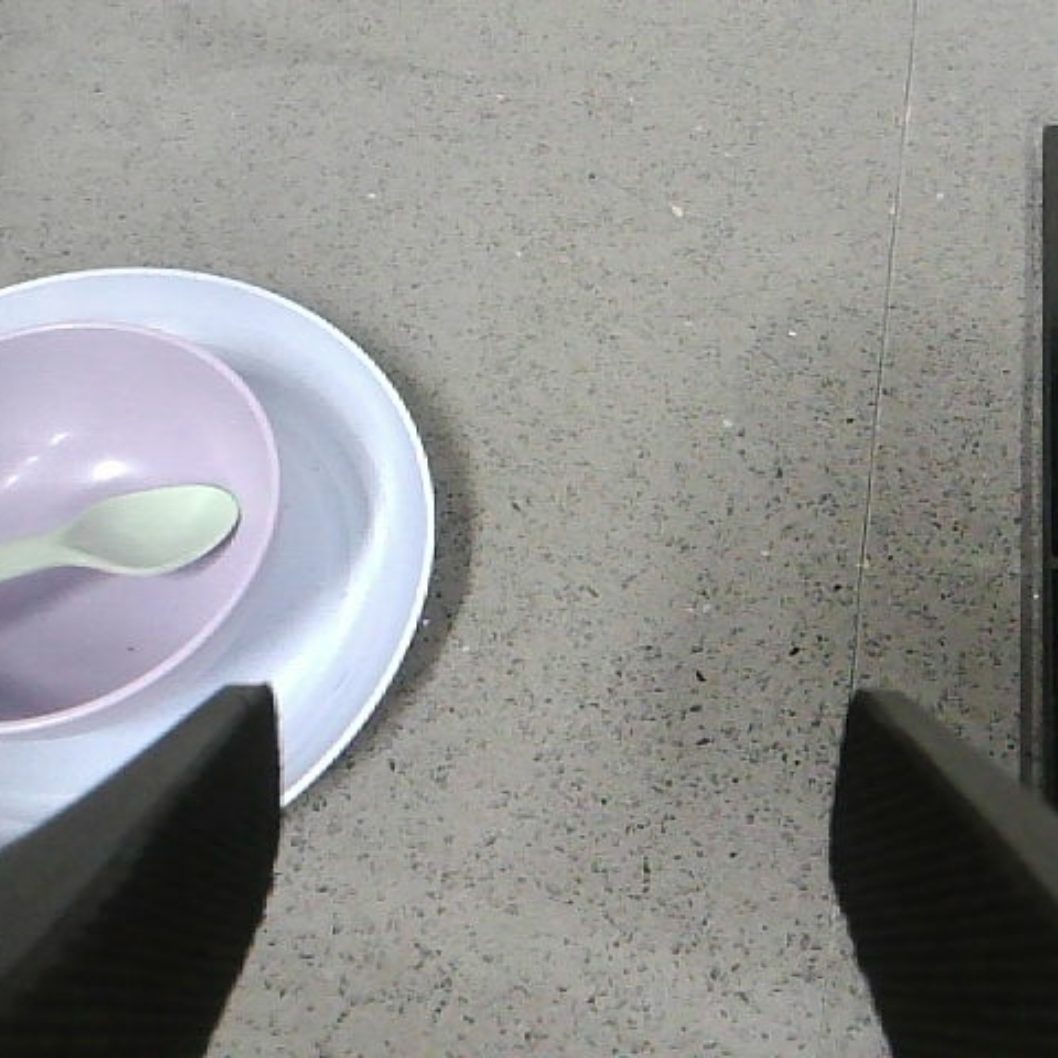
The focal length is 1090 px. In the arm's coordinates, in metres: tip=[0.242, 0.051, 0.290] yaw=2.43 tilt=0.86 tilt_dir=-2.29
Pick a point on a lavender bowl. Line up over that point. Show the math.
Lavender bowl: pixel (49, 419)
Where the gripper would land: (547, 953)
Error right in the image ≈ -0.169 m
Error up in the image ≈ 0.162 m
Image right, in the arm's axes = (cos(yaw), sin(yaw)) = (cos(2.43), sin(2.43)) = (-0.757, 0.653)
Image up, in the arm's axes = (-sin(yaw), cos(yaw)) = (-0.653, -0.757)
Move = error right · image right + error up · image up = -0.169 · (-0.757, 0.653) + 0.162 · (-0.653, -0.757) = (0.022, -0.233) m
New position = tip + move = (0.242, 0.051) + (0.022, -0.233) = (0.264, -0.182) m
Distance to move = √(0.022² + (-0.233)²) = 0.234 m
Lined up to begin with (within 0.02 m)? 0.234 ≥ 0.02, so no
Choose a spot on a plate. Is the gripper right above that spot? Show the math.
Plate: pixel (325, 622)
Where the gripper would land: (547, 953)
Error right in the image ≈ -0.072 m
Error up in the image ≈ 0.096 m
Image right, in the arm's axes = (cos(yaw), sin(yaw)) = (cos(2.43), sin(2.43)) = (-0.757, 0.653)
Image up, in the arm's axes = (-sin(yaw), cos(yaw)) = (-0.653, -0.757)
Move = error right · image right + error up · image up = -0.072 · (-0.757, 0.653) + 0.096 · (-0.653, -0.757) = (-0.008, -0.120) m
New position = tip + move = (0.242, 0.051) + (-0.008, -0.120) = (0.234, -0.069) m
Distance to move = √((-0.008)² + (-0.120)²) = 0.120 m
Lined up (within 0.02 m)? 0.120 ≥ 0.02, so no
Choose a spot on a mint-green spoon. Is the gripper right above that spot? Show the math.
Mint-green spoon: pixel (137, 534)
Where the gripper would land: (547, 953)
Error right in the image ≈ -0.133 m
Error up in the image ≈ 0.122 m
Image right, in the arm's axes = (cos(yaw), sin(yaw)) = (cos(2.43), sin(2.43)) = (-0.757, 0.653)
Image up, in the arm's axes = (-sin(yaw), cos(yaw)) = (-0.653, -0.757)
Move = error right · image right + error up · image up = -0.133 · (-0.757, 0.653) + 0.122 · (-0.653, -0.757) = (0.021, -0.179) m
New position = tip + move = (0.242, 0.051) + (0.021, -0.179) = (0.263, -0.128) m
Distance to move = √(0.021² + (-0.179)²) = 0.180 m
Lined up (within 0.02 m)? 0.180 ≥ 0.02, so no
